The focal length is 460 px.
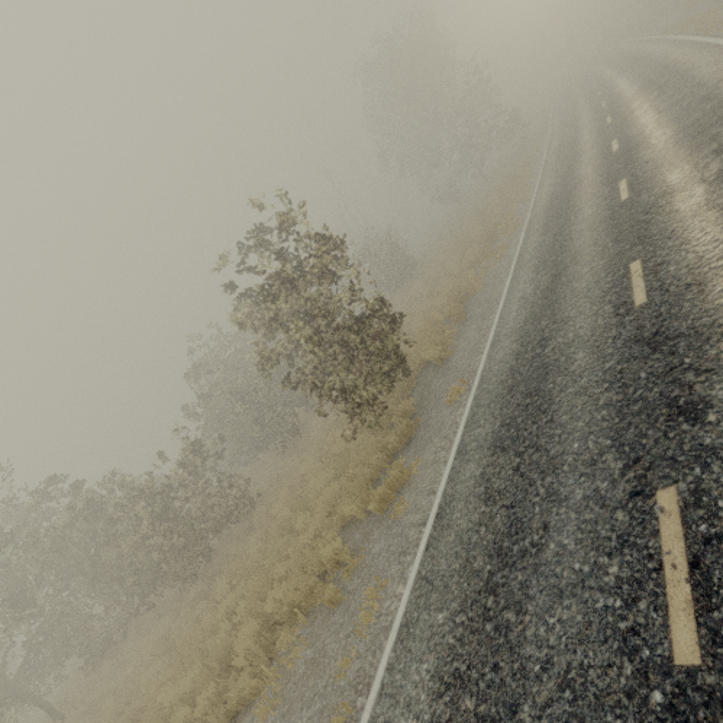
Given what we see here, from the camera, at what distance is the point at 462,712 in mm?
4140

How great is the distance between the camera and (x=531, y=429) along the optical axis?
6.56m

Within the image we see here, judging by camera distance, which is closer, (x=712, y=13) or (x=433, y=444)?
(x=433, y=444)

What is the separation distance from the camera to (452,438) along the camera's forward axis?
8.91 metres

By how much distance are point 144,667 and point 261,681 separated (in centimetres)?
788

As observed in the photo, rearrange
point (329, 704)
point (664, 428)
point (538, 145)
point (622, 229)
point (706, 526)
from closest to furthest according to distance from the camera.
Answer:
point (706, 526)
point (664, 428)
point (329, 704)
point (622, 229)
point (538, 145)

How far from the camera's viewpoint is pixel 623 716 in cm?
307

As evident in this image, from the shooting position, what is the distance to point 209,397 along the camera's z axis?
21.7 m

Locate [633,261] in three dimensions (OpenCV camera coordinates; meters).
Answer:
(4.66, -1.70, 7.72)

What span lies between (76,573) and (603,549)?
796 inches

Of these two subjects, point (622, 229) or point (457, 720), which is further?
point (622, 229)

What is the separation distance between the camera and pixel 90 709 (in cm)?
1516

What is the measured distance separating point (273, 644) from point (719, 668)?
8.26m

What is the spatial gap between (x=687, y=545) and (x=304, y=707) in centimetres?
560

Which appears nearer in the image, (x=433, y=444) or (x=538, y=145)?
(x=433, y=444)

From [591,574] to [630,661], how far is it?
83 centimetres

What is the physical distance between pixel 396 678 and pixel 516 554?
197 cm

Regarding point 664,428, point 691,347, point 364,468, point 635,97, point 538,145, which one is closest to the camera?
point 664,428

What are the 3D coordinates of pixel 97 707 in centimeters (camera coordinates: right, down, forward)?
(-781, 1032, 1414)

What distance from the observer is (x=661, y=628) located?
10.7 ft

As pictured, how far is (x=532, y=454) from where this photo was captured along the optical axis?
6093 mm

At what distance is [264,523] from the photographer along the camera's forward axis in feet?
48.8
